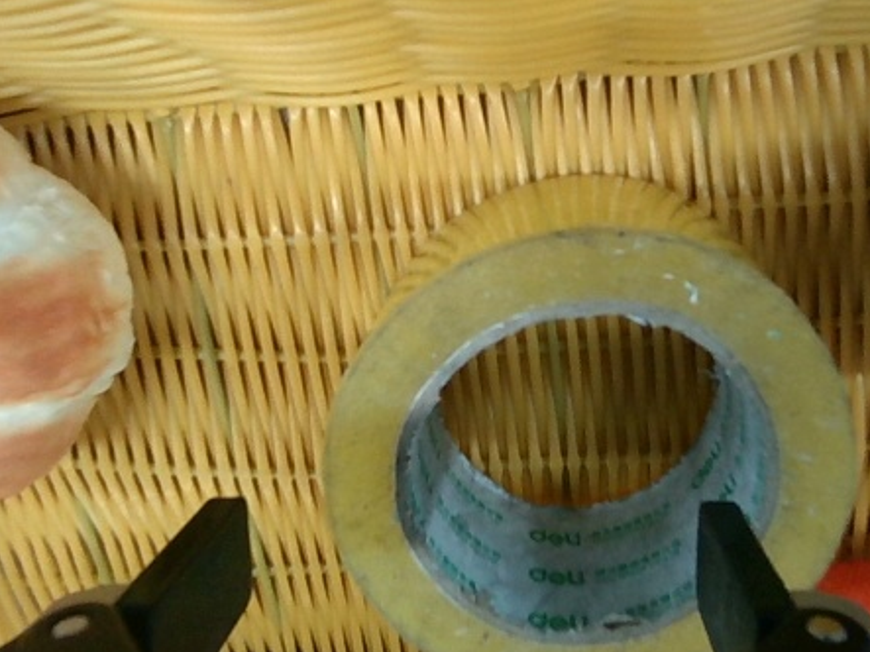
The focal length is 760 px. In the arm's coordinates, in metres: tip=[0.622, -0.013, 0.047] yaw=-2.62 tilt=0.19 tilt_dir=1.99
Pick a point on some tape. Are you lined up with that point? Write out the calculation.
Tape: at (543, 601)
Spot straight below the gripper: (486, 439)
Error right in the image ≈ 0.015 m
Error up in the image ≈ -0.025 m
Image right, in the arm's axes = (cos(yaw), sin(yaw)) = (cos(-2.62), sin(-2.62)) = (-0.867, -0.498)
Image up, in the arm's axes = (-sin(yaw), cos(yaw)) = (0.498, -0.867)
Move = error right * image right + error up * image up = 0.015 * (-0.867, -0.498) + (-0.025) * (0.498, -0.867) = (-0.025, 0.014) m
Target = tip + move = (0.622, -0.013) + (-0.025, 0.014) = (0.597, 0.001) m
Length of the move = sqrt((-0.025)^2 + 0.014^2) = 0.029 m
Lined up (within 0.02 m)? 0.029 >= 0.02, so no
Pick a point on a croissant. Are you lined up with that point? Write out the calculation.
Croissant: at (6, 268)
Spot straight below the gripper: (486, 439)
Error right in the image ≈ -0.092 m
Error up in the image ≈ 0.063 m
Image right, in the arm's axes = (cos(yaw), sin(yaw)) = (cos(-2.62), sin(-2.62)) = (-0.867, -0.498)
Image up, in the arm's axes = (-sin(yaw), cos(yaw)) = (0.498, -0.867)
Move = error right * image right + error up * image up = -0.092 * (-0.867, -0.498) + 0.063 * (0.498, -0.867) = (0.111, -0.009) m
Target = tip + move = (0.622, -0.013) + (0.111, -0.009) = (0.733, -0.022) m
Length of the move = sqrt(0.111^2 + (-0.009)^2) = 0.111 m
Lined up (within 0.02 m)? 0.111 >= 0.02, so no
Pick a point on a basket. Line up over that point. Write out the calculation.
Basket: at (281, 73)
Spot straight below the gripper: (486, 439)
Error right in the image ≈ -0.042 m
Error up in the image ≈ 0.099 m
Image right, in the arm's axes = (cos(yaw), sin(yaw)) = (cos(-2.62), sin(-2.62)) = (-0.867, -0.498)
Image up, in the arm's axes = (-sin(yaw), cos(yaw)) = (0.498, -0.867)
Move = error right * image right + error up * image up = -0.042 * (-0.867, -0.498) + 0.099 * (0.498, -0.867) = (0.086, -0.065) m
Target = tip + move = (0.622, -0.013) + (0.086, -0.065) = (0.708, -0.078) m
Length of the move = sqrt(0.086^2 + (-0.065)^2) = 0.108 m
Already lined up (within 0.02 m)? 0.108 >= 0.02, so no
